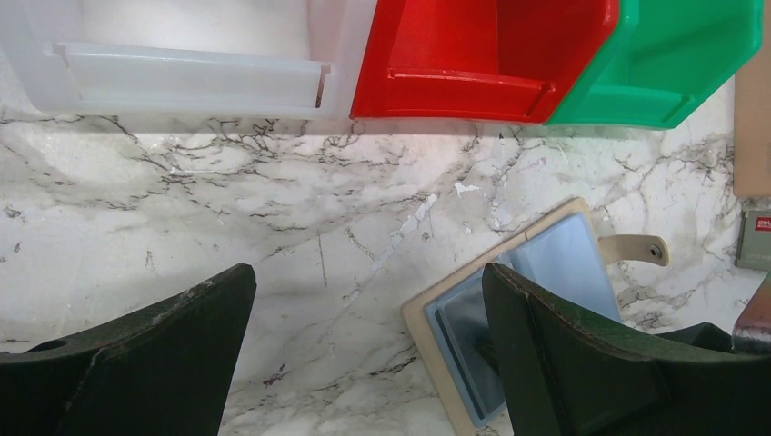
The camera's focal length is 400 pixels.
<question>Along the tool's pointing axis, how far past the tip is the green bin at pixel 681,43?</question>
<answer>171 millimeters.</answer>
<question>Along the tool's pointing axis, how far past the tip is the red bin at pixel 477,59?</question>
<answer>153 millimeters.</answer>
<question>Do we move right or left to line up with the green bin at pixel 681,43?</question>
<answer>Right.</answer>
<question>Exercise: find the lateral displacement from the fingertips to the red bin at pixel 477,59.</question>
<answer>63 millimeters right.</answer>
